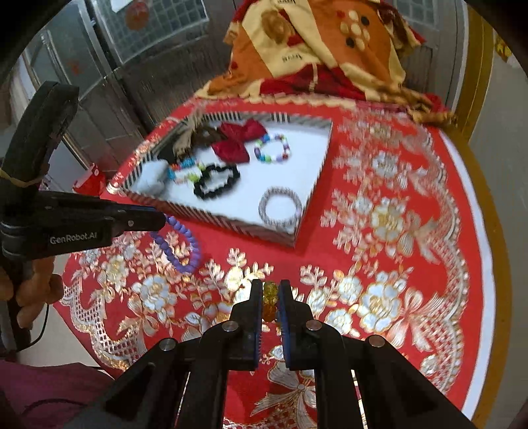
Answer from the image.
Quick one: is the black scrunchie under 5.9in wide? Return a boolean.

true

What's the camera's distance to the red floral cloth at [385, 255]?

8.1in

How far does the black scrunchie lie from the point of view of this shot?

11.5in

